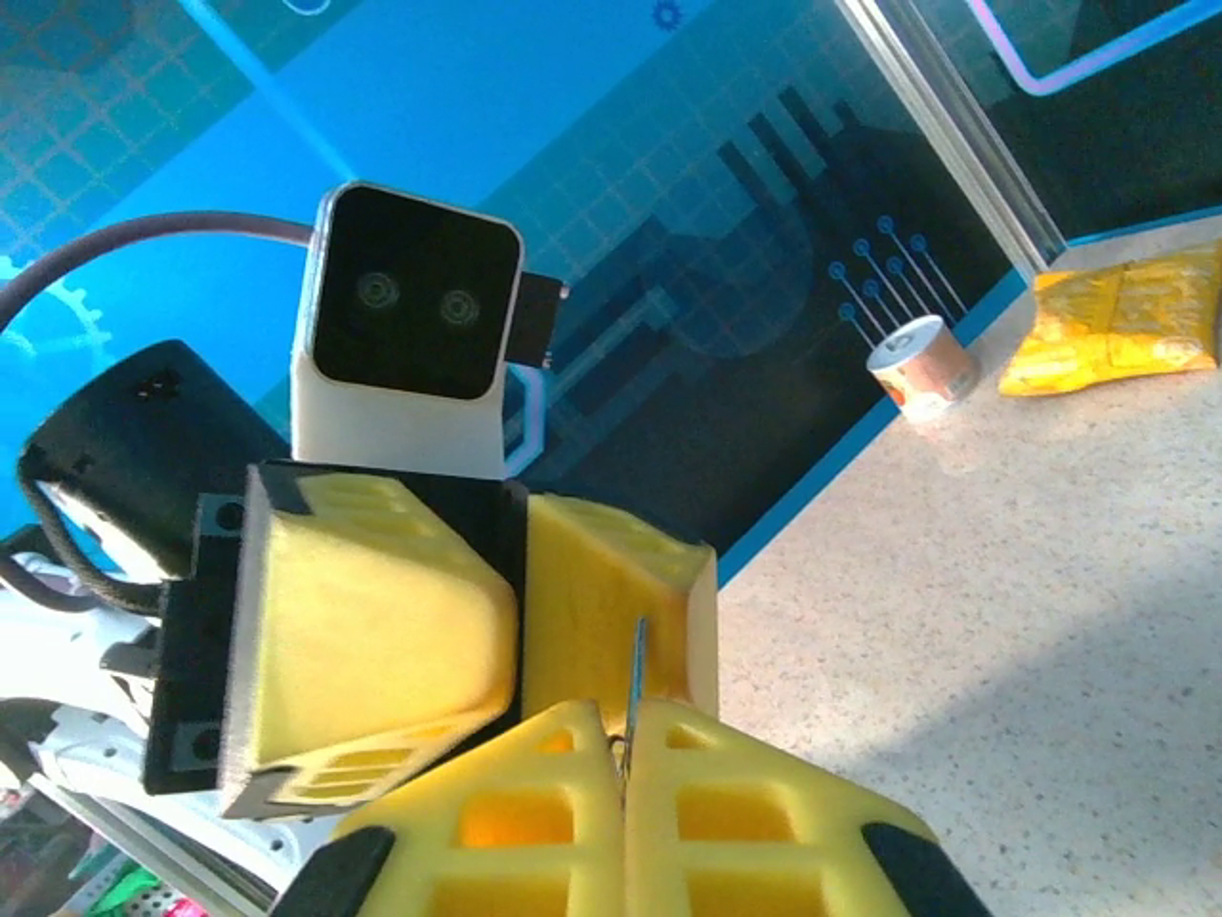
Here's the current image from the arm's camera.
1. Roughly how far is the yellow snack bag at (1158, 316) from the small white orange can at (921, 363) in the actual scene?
7.1 inches
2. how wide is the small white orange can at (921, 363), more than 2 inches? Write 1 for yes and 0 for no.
1
